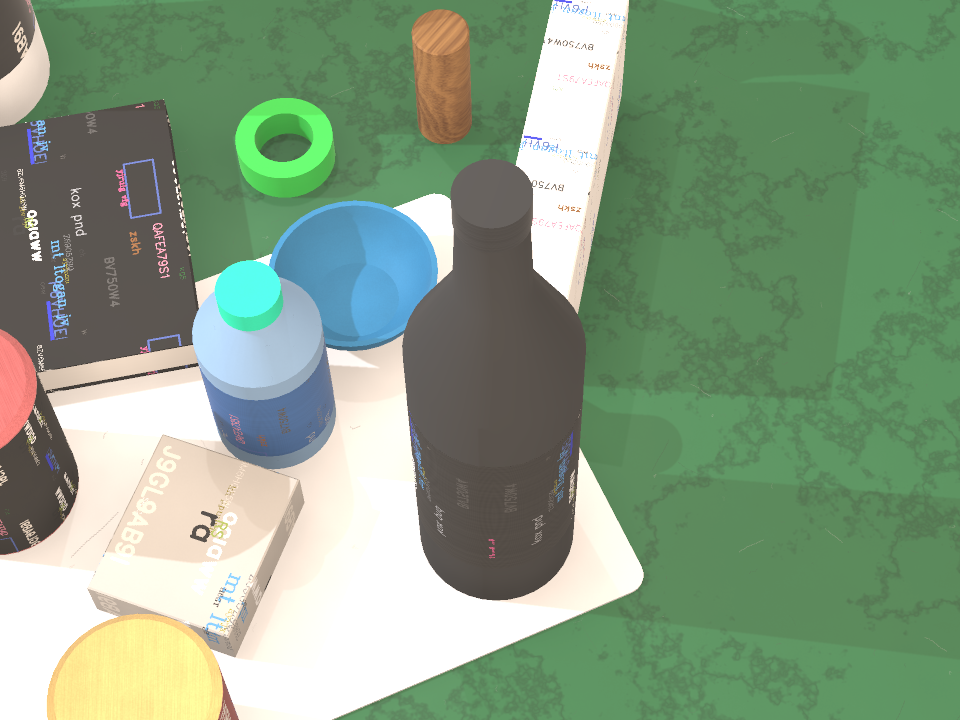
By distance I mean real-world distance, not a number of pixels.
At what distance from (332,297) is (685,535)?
22.3 cm

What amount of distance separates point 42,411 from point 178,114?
25.2cm

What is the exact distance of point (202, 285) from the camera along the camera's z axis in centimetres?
106.0

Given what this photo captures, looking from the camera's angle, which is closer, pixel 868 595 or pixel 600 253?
pixel 868 595

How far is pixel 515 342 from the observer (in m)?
0.784

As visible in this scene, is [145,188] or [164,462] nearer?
[164,462]

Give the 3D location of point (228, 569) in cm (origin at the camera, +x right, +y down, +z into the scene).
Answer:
(-11.9, 9.9, 95.2)

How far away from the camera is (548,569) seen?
963mm

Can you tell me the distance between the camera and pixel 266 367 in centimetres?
92.7

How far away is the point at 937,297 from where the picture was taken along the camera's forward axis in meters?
1.053

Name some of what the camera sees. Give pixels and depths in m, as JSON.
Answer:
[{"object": "cylinder", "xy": [442, 75], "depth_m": 1.047}]

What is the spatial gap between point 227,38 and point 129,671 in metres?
0.432

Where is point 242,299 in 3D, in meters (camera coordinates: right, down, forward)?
(-0.108, -0.027, 0.909)

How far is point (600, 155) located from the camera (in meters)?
1.017

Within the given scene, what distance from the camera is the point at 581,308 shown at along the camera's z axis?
1.052 meters

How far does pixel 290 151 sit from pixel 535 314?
13.99 inches

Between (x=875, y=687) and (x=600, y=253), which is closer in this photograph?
(x=875, y=687)

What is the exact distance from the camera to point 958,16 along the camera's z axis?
1140 millimetres
